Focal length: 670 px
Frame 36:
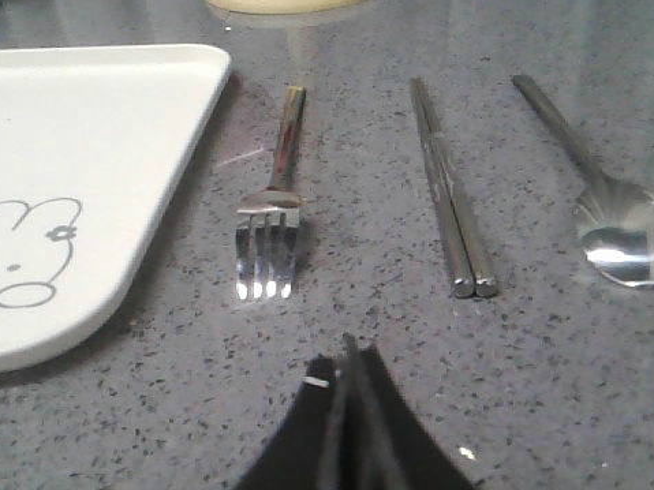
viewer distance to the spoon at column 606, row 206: 9.5 inches
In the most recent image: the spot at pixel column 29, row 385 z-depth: 7.9 inches
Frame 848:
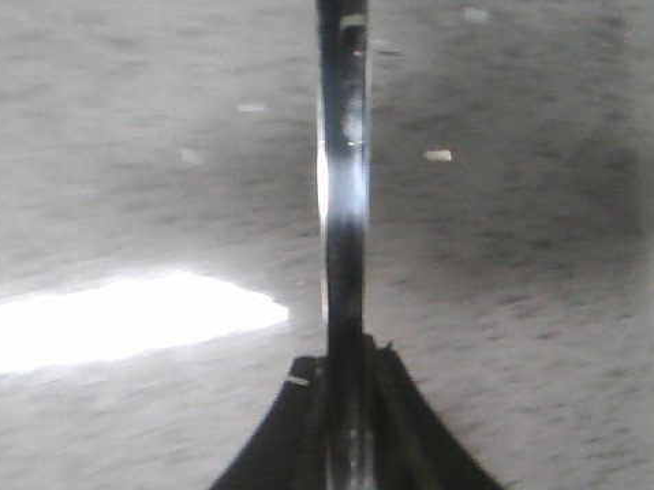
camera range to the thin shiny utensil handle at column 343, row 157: 3.8 inches
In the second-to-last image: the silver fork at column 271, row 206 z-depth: 9.0 inches
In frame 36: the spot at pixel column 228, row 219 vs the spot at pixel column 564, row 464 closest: the spot at pixel column 564, row 464
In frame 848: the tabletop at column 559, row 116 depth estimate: 7.1 inches
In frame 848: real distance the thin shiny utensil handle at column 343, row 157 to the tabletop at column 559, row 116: 4.2 inches
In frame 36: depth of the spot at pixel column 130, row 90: 15.2 inches
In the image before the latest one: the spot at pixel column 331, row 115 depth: 13.7 inches
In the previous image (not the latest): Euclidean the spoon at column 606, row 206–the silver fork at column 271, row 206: 4.7 inches
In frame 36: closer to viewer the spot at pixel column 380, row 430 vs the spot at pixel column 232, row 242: the spot at pixel column 380, row 430
